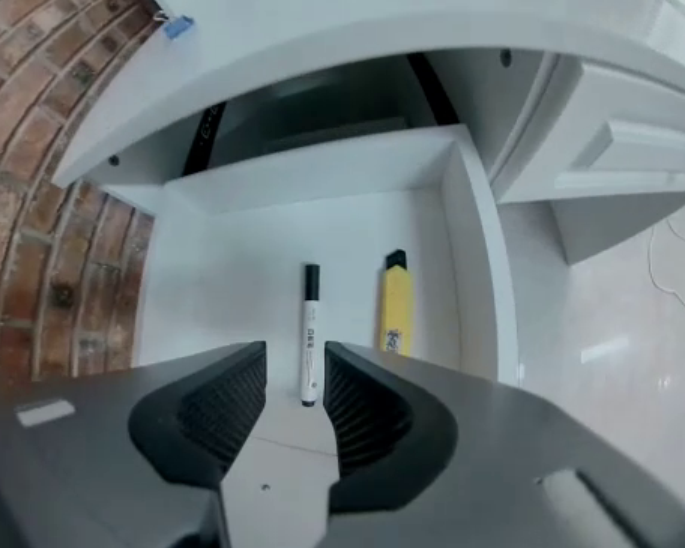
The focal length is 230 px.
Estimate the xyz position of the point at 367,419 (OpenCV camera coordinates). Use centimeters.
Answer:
(1.1, 5.7, 8.4)

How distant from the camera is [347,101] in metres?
0.52

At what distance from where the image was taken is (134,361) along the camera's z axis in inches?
7.30

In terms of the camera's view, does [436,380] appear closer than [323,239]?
Yes

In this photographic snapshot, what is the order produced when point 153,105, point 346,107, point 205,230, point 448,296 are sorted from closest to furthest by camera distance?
point 153,105 → point 448,296 → point 205,230 → point 346,107

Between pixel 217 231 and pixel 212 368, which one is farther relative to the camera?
pixel 217 231

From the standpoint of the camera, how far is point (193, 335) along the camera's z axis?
0.864 ft

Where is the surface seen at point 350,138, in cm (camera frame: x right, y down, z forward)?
(1.1, -12.1, 18.3)

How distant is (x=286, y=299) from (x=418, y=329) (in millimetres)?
143

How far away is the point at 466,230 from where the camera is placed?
187 millimetres

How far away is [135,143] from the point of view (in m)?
0.18

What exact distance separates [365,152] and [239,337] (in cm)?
24.7

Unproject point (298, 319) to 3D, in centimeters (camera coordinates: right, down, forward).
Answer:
(-4.8, 5.1, 24.8)

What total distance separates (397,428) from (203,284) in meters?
0.29

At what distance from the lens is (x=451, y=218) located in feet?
0.73

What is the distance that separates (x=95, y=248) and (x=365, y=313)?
0.41 m

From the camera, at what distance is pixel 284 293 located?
0.835ft

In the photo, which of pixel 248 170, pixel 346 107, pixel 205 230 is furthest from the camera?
pixel 346 107

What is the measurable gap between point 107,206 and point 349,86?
2.170 feet

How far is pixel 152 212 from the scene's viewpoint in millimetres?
221

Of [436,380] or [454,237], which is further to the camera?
[454,237]

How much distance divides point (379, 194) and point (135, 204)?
0.30m

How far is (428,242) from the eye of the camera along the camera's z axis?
0.24 meters
